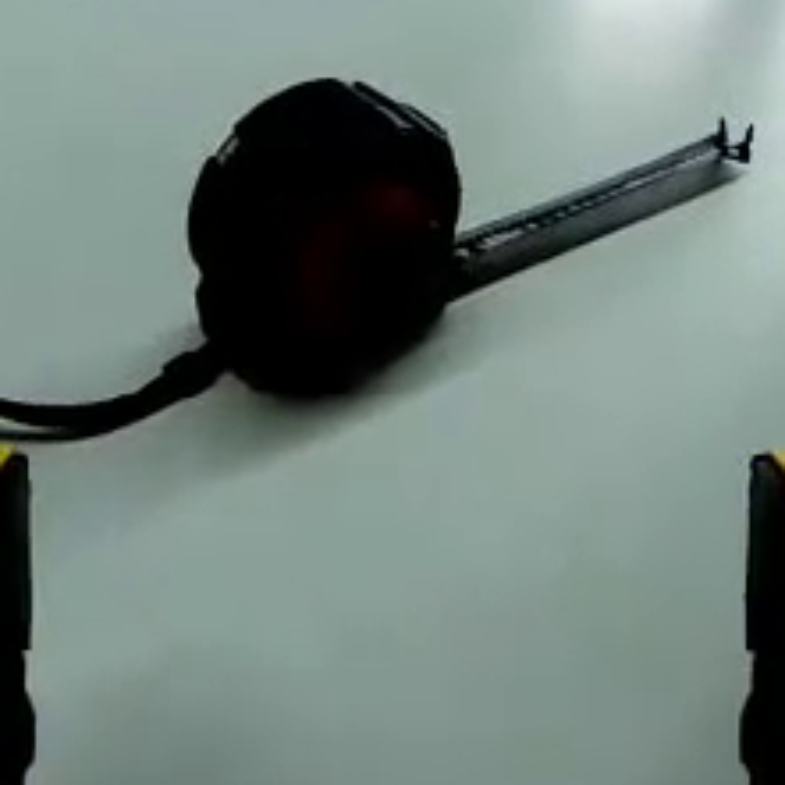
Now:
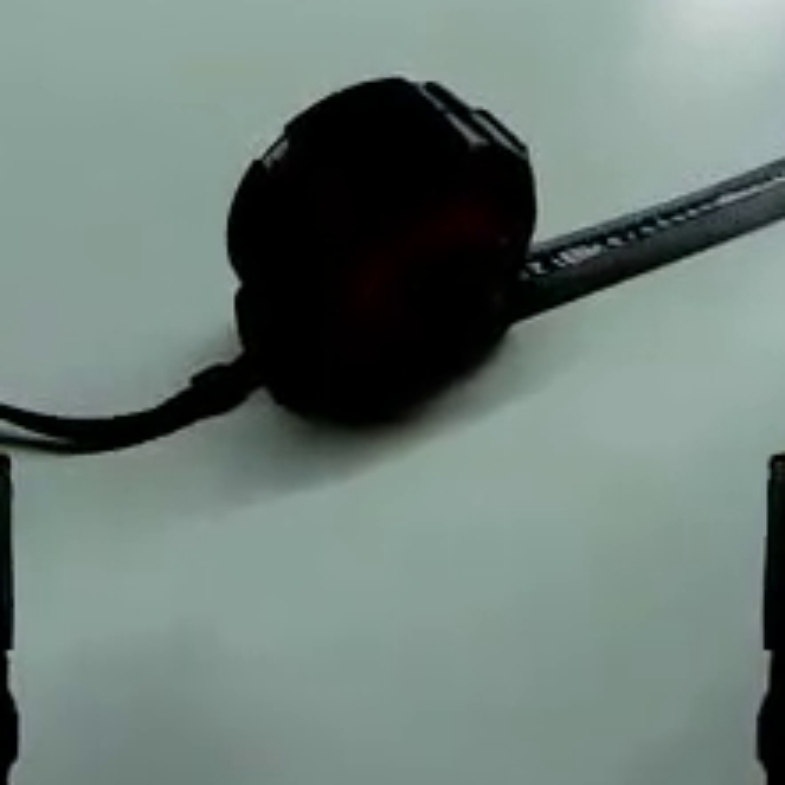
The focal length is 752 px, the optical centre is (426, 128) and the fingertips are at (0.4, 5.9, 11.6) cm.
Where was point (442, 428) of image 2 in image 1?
[394, 397]
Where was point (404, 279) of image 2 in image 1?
[351, 254]
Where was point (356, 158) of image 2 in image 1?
[300, 147]
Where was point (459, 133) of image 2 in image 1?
[389, 119]
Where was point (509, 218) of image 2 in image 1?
[438, 202]
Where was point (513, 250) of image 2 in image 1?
[443, 233]
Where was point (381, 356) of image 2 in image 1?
[333, 332]
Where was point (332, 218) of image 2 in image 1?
[282, 205]
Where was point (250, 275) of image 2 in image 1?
[209, 267]
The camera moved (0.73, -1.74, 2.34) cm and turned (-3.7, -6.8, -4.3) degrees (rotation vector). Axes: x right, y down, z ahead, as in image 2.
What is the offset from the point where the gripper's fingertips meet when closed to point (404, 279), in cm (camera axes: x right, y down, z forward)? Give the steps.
Same point in image 1: (351, 254)
Lens distortion: small
Without the rotation = (351, 254) rotated by (3.7, 6.8, 4.3) degrees = (433, 201)
Parallax in y = 201 - 279 = -78 px
Pixels from centre = 201 - 128 = 73 px
Depth = (focal length × move down - pixels from centre × move ahead) / parallax = (752 × (-1.74) - 73 × 2.34) / (-78) = (-1308.48 - 170.82) / (-78) = -1479.3 / (-78) = 19.0 cm
Right of the camera = (x - centre x) × depth / focal length = (404 - 426) × 19.0 / 752 = -0.6 cm
Down from the camera = (y - centre y) × depth / focal length = (279 - 128) × 19.0 / 752 = 3.8 cm
Offset = (right, down, depth) - fingertips = (-0.6, 3.8, 19.0) - (0.4, 5.9, 11.6) = (-1.0, -2.1, 7.4) cm
Between the fingers? no
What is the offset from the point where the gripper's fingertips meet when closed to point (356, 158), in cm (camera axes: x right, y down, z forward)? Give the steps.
Same point in image 1: (300, 147)
Lens distortion: small
Without the rotation = (300, 147) rotated by (3.7, 6.8, 4.3) degrees = (391, 92)
Parallax in y = 92 - 158 = -66 px
Pixels from centre = 92 - 128 = -36 px
Depth = (focal length × move down - pixels from centre × move ahead) / parallax = (752 × (-1.74) - (-36) × 2.34) / (-66) = (-1308.48 - (-84.24)) / (-66) = -1224.24 / (-66) = 18.5 cm
Right of the camera = (x - centre x) × depth / focal length = (356 - 426) × 18.5 / 752 = -1.7 cm
Down from the camera = (y - centre y) × depth / focal length = (158 - 128) × 18.5 / 752 = 0.7 cm
Offset = (right, down, depth) - fingertips = (-1.7, 0.7, 18.5) - (0.4, 5.9, 11.6) = (-2.1, -5.2, 6.9) cm
Between the fingers? no
